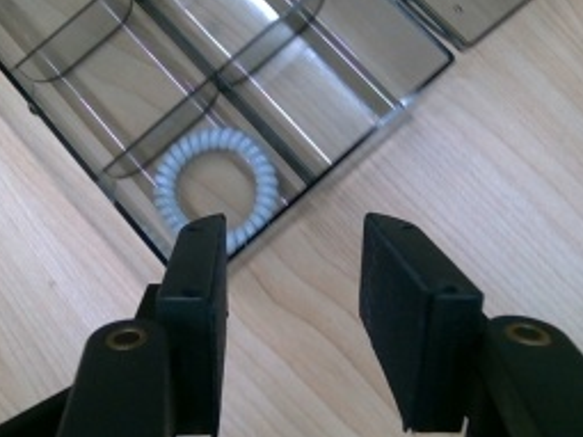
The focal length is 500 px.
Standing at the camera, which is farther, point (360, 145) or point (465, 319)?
point (360, 145)

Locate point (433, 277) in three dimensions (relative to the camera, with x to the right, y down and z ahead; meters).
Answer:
(0.021, 0.009, 0.077)

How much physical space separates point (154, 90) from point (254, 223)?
0.078 meters

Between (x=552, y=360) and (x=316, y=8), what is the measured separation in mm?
190

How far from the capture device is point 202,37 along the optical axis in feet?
0.737

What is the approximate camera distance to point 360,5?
0.228m

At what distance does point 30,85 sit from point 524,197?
0.730 feet

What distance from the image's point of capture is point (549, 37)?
22.9cm

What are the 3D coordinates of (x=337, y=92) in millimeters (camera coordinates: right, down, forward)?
(20, -56, 222)

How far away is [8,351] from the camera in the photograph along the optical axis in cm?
20.4

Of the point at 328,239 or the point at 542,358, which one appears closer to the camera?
the point at 542,358

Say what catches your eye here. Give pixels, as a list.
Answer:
- hair tie (218, 186)

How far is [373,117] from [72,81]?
137 millimetres

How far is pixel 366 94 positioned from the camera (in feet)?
0.730

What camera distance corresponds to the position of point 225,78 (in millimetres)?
211

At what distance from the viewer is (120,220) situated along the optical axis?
0.213 metres

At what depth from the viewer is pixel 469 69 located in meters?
0.226
